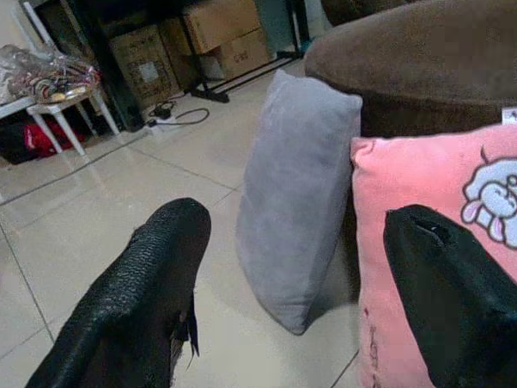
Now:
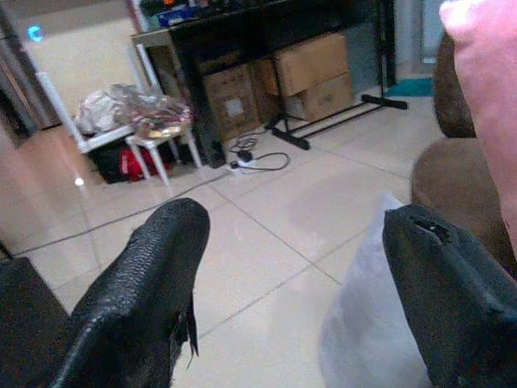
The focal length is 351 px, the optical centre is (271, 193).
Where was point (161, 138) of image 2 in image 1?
[66, 101]
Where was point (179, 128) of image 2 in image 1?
[84, 89]
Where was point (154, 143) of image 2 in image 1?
[58, 107]
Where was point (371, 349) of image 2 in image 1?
[276, 208]
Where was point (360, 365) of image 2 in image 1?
[270, 231]
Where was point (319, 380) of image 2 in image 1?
[244, 280]
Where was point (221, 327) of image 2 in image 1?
hidden
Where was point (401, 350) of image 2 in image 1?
[302, 195]
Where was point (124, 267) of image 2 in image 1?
on the gripper
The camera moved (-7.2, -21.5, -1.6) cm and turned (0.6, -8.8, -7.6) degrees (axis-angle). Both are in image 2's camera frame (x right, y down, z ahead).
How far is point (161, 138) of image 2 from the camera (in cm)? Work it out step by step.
Same point in image 1: (66, 101)
Lens distortion: small
Corrected for the turn = (66, 101) rotated by (-0.6, 8.8, 7.6) degrees = (145, 90)
Shift in y = 90 - 138 = -48 px
Pixels from centre = 90 - 193 = -103 px
Depth = (focal length * move down - pixels from centre * move ahead) / shift = (351 * (-21.5) - (-103) * (-1.6)) / (-48) = (-7546.5 - 164.8) / (-48) = -7711.3 / (-48) = 160.7 cm
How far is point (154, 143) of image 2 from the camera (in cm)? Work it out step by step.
Same point in image 1: (58, 107)
Lens distortion: small
Corrected for the turn = (58, 107) rotated by (-0.6, 8.8, 7.6) degrees = (138, 95)
Shift in y = 95 - 143 = -48 px
Pixels from centre = 95 - 193 = -98 px
Depth = (focal length * move down - pixels from centre * move ahead) / shift = (351 * (-21.5) - (-98) * (-1.6)) / (-48) = (-7546.5 - 156.8) / (-48) = -7703.3 / (-48) = 160.5 cm
